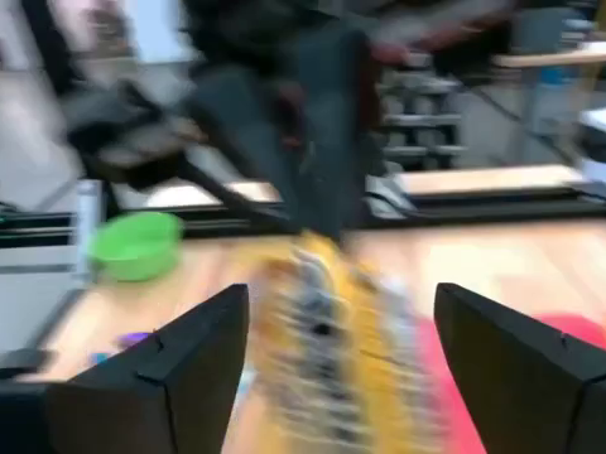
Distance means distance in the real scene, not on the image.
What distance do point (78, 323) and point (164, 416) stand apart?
497 millimetres

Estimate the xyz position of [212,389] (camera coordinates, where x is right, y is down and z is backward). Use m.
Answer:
(-0.017, 0.031, -0.078)

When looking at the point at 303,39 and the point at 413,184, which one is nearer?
the point at 303,39

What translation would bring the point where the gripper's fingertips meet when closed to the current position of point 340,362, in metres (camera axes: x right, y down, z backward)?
(0.000, 0.018, -0.003)

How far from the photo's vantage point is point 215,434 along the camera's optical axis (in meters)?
0.080

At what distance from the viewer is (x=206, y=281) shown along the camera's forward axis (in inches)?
20.88

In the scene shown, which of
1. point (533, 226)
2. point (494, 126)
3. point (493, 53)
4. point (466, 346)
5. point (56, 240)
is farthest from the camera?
point (494, 126)

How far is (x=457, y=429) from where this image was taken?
1.086ft

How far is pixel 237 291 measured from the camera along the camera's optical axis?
0.323ft

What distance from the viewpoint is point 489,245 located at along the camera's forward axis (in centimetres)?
54.3

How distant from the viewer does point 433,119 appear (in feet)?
7.014

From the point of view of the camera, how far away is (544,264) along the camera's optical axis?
1.640ft

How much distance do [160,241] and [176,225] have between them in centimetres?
4.0

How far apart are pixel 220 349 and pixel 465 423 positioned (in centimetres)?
32.4

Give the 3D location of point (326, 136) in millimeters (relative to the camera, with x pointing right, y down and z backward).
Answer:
(8, -31, -140)

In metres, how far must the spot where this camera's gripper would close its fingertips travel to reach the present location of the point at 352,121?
0.067

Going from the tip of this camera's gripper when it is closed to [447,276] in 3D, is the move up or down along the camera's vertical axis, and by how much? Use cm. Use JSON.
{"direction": "down", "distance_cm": 4.1}

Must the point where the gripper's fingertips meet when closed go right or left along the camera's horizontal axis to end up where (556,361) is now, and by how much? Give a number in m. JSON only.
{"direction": "right", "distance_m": 0.030}

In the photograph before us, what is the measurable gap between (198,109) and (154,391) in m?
0.115

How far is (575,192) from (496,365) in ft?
2.127

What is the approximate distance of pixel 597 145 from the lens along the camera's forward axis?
154.4cm

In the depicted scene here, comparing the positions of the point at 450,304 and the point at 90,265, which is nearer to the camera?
the point at 450,304

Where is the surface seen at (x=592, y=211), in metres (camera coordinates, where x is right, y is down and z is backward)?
(0.405, -0.022, -0.571)

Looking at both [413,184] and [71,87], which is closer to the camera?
[71,87]

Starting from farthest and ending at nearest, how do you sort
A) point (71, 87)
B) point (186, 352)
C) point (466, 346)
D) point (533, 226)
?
point (533, 226) > point (71, 87) > point (466, 346) > point (186, 352)

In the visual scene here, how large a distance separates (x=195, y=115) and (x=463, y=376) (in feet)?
0.403

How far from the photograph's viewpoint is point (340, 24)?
0.486 feet
